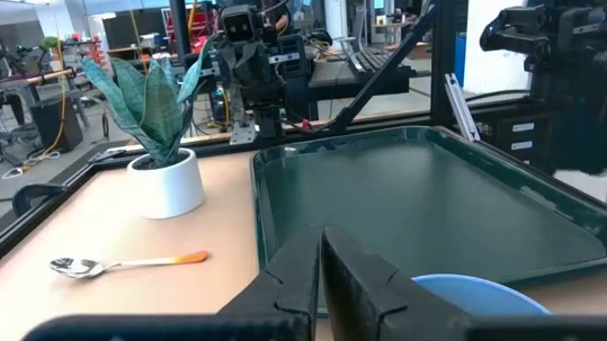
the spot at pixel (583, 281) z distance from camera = 32 cm.
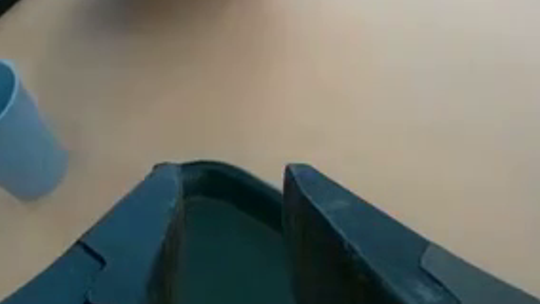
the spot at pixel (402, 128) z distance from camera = 48 cm.
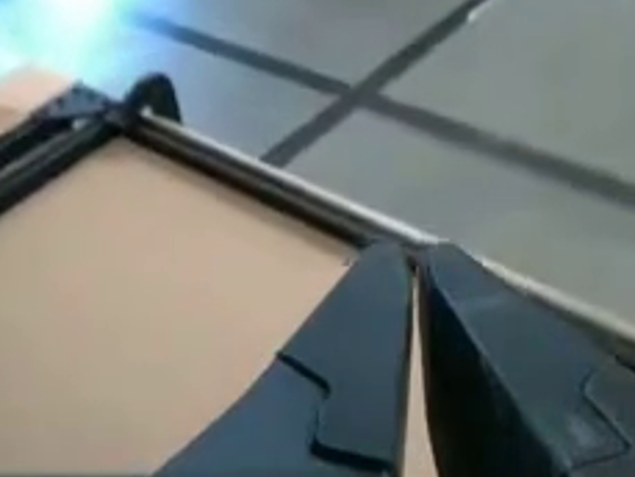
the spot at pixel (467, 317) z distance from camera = 9 cm.
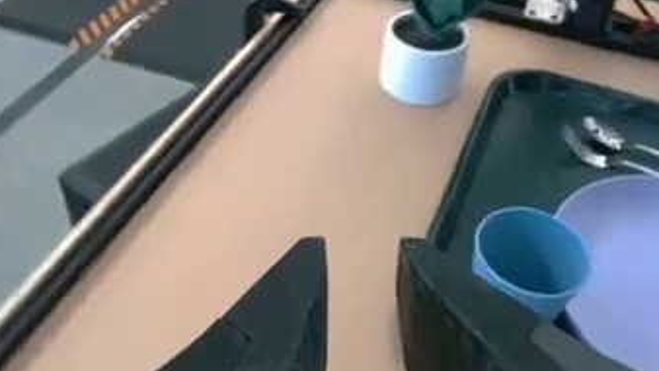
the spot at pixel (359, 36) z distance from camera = 83 cm.
